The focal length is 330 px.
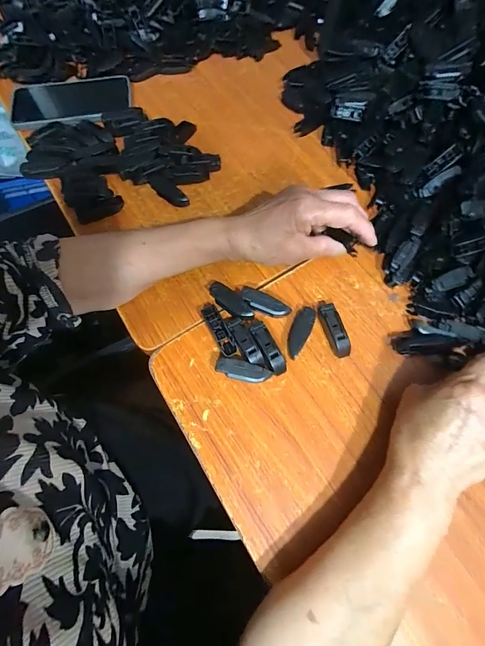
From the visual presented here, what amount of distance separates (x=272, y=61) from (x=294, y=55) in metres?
0.040

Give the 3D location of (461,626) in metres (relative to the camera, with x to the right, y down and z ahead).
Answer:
(0.174, 0.241, 0.289)

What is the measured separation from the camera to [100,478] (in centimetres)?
33.1

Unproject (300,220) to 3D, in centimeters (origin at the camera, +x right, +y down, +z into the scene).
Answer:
(5.3, -9.5, 30.3)

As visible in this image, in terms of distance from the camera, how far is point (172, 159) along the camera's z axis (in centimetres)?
40.5

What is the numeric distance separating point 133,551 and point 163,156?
43.1cm

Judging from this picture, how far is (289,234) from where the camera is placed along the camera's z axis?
313 mm

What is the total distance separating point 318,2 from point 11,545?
0.749 meters

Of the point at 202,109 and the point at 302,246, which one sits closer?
the point at 302,246

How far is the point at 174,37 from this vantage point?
1.541 feet

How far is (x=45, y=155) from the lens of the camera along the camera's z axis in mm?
401

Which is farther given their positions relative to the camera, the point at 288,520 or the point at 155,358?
the point at 155,358

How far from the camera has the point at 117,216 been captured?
0.395 meters

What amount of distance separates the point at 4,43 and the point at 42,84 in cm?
10.4

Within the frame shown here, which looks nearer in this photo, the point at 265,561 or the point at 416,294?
the point at 265,561

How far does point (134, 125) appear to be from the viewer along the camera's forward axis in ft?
1.370

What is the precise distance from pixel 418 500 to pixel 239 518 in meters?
0.145

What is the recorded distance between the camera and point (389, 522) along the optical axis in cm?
26.3

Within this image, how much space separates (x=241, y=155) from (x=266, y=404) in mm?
317

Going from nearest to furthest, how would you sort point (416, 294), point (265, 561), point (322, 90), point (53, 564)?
1. point (53, 564)
2. point (265, 561)
3. point (416, 294)
4. point (322, 90)

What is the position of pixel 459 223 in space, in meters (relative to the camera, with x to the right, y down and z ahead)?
(0.225, -0.104, 0.348)

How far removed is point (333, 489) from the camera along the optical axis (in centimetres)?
31.3

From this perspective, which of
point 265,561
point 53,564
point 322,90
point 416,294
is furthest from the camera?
point 322,90
